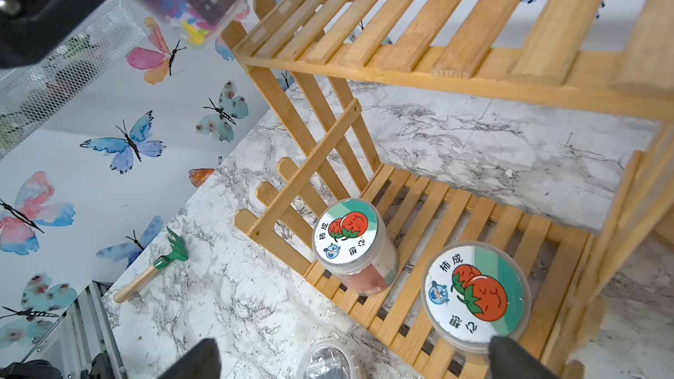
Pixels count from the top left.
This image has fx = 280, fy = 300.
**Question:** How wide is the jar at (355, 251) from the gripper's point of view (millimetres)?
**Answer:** about 75 millimetres

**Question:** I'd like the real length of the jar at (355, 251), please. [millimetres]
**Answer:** about 112 millimetres

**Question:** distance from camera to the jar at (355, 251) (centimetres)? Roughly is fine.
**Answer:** about 30 centimetres

